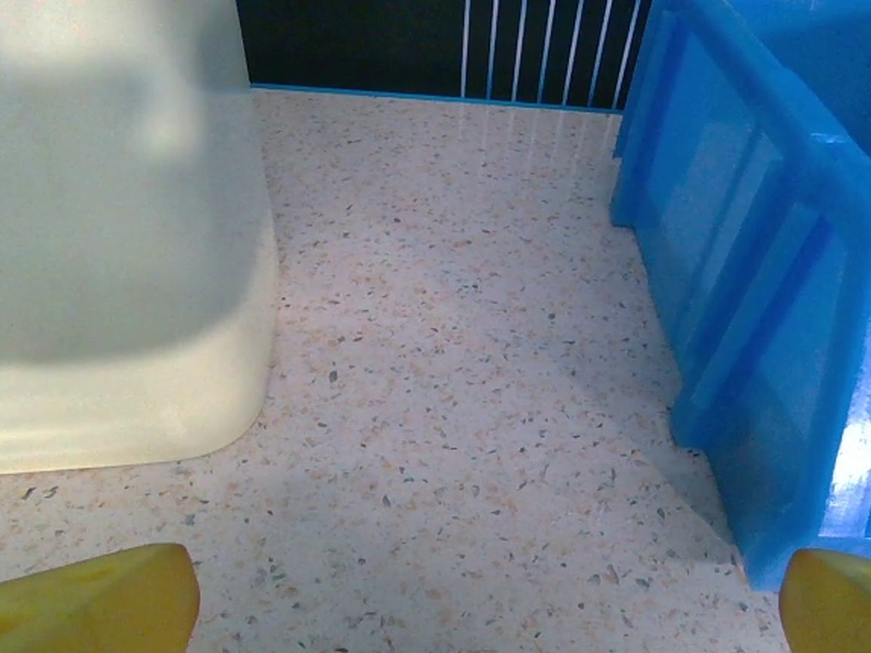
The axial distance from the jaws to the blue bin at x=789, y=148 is 8.7 centimetres.
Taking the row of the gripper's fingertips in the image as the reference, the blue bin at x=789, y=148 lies above it.
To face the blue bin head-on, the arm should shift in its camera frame up.
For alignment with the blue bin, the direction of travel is right.
